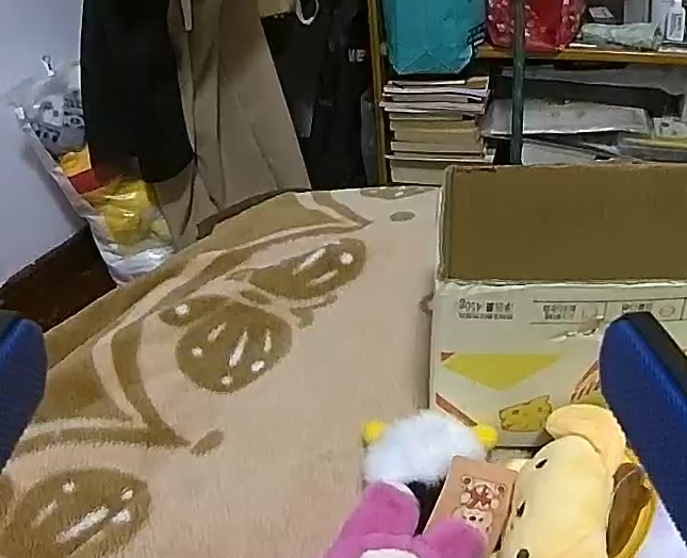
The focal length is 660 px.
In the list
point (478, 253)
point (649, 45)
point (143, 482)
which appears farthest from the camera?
point (649, 45)

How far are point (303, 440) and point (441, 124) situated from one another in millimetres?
888

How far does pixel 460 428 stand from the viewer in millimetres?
319

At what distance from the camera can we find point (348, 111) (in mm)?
1243

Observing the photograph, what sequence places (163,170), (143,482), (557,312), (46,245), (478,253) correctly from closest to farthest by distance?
(557,312)
(143,482)
(478,253)
(163,170)
(46,245)

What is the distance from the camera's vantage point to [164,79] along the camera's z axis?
105.4cm

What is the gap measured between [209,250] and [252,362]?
0.184 meters

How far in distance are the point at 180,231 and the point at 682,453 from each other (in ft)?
3.949

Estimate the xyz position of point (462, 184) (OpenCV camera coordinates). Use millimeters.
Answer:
(77, -60, 420)

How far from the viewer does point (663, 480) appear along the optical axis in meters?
0.088

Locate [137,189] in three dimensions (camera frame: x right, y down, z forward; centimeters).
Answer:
(-37.5, -15.6, 115.5)

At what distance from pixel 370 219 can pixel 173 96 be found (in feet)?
2.047

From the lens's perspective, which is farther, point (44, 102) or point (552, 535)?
point (44, 102)

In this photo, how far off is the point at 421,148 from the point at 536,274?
786 mm

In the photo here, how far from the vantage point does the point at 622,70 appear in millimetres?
1075

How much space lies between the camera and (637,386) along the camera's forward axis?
9.7 cm

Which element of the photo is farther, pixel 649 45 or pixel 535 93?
pixel 535 93

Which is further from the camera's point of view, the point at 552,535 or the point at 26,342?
the point at 552,535

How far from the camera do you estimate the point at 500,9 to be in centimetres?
103.3

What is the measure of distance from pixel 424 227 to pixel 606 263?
19.1 centimetres

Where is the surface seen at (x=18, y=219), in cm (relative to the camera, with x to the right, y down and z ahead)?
(-63.3, -9.1, 117.5)

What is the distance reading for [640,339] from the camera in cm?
9.9

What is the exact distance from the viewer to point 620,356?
104 millimetres
